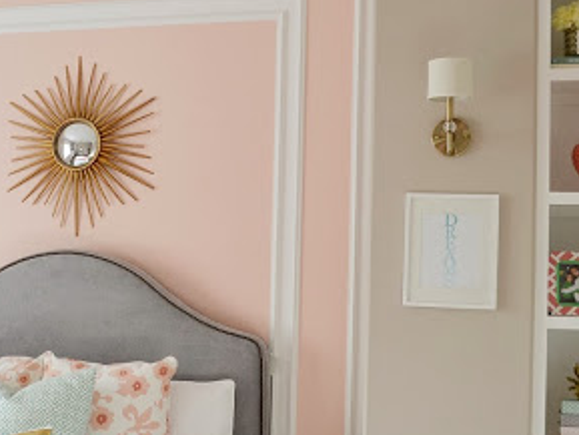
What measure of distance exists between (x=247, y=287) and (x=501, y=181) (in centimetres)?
96

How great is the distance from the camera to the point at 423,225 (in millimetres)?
3174

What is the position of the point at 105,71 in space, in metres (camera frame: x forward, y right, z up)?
(3.70, -0.70, 0.56)

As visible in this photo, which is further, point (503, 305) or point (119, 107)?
point (119, 107)

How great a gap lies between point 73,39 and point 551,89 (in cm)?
174

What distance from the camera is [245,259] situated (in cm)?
355

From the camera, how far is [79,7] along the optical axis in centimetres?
373

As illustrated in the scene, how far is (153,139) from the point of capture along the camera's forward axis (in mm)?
3650

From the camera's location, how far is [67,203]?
146 inches

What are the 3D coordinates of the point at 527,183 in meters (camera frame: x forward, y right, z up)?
(3.14, 0.72, 0.10)

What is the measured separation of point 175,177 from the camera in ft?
11.9

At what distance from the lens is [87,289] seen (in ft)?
11.6

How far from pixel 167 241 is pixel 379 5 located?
113 cm

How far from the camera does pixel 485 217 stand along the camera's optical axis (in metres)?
3.14

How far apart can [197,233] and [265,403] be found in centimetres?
66

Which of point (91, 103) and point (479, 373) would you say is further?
point (91, 103)

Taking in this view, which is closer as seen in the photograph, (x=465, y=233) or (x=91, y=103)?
(x=465, y=233)

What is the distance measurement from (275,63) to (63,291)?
1.13 meters

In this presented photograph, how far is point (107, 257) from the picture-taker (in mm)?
3586

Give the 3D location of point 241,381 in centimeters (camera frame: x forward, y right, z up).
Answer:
(340, -17, -57)

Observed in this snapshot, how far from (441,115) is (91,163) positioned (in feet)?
4.31
